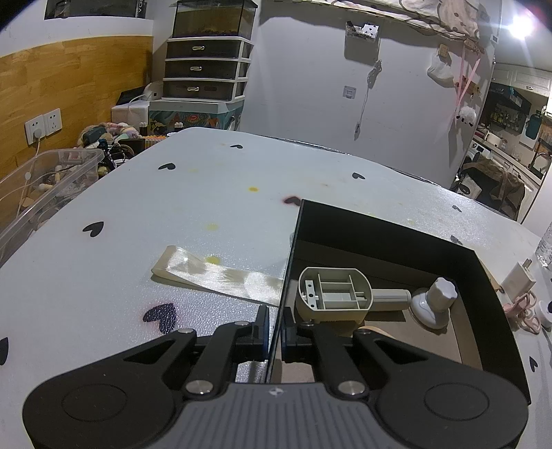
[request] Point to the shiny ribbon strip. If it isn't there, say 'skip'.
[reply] column 221, row 275
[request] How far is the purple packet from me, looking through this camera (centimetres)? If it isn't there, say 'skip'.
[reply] skip
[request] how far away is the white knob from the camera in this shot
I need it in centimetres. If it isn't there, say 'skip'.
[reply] 21.2
